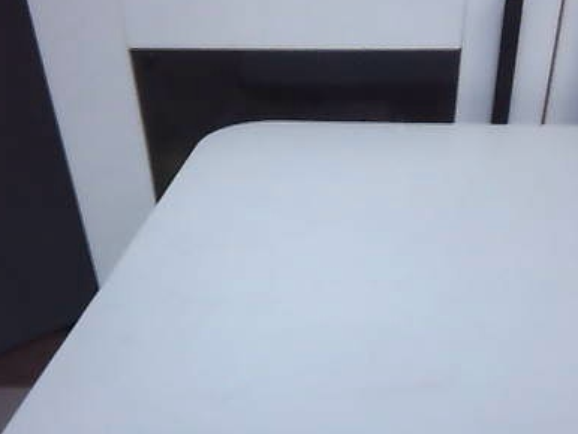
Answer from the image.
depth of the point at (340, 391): 0.264 meters.
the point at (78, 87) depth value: 0.571 meters.
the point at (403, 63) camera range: 0.532 meters.
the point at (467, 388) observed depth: 0.262 meters.
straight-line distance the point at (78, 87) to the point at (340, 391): 0.399 meters.
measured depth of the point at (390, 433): 0.243 meters.
